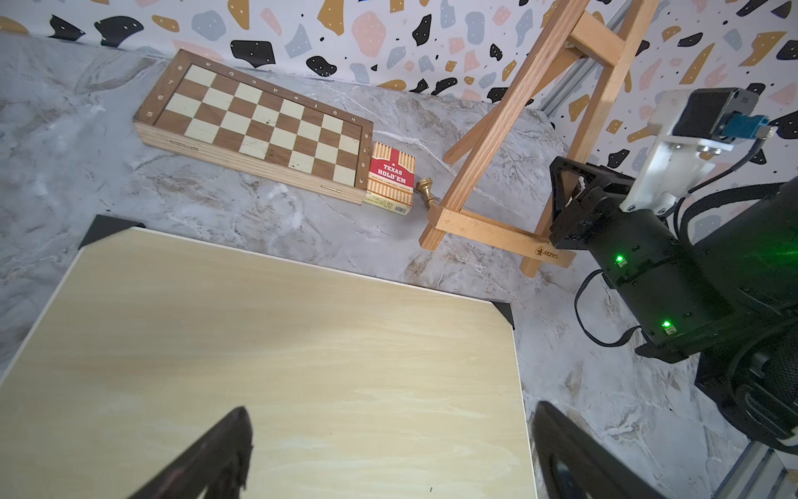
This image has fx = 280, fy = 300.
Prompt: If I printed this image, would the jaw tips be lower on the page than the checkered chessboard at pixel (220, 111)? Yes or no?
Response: Yes.

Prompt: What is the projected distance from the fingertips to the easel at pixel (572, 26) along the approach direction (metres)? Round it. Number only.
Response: 0.23

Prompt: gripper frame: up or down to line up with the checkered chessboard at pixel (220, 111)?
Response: up

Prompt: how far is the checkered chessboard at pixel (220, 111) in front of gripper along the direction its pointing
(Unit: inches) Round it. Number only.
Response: 11

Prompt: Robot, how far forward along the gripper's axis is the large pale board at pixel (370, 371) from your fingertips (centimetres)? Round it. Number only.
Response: 14

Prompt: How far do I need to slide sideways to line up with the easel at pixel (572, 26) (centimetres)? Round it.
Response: right: 15

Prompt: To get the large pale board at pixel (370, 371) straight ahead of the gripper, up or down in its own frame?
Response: down

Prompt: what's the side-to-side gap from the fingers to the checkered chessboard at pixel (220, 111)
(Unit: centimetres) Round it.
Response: left: 19

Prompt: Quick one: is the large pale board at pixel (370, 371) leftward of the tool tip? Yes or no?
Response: Yes.

